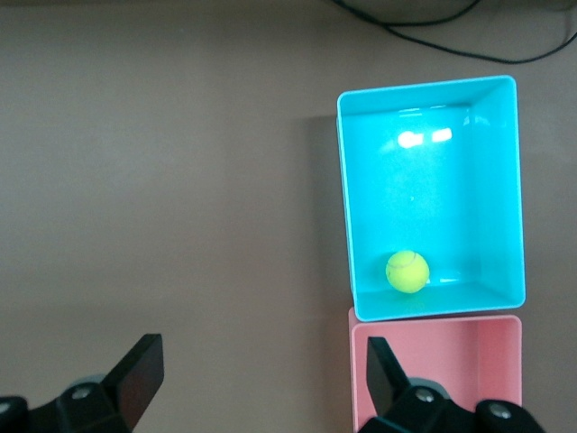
The sideways correction needed to align the end effector with the tennis ball is 20.0 centimeters right.
Only counting the approach direction, the tennis ball is forward of the fingertip plane by 38.2 centimeters.
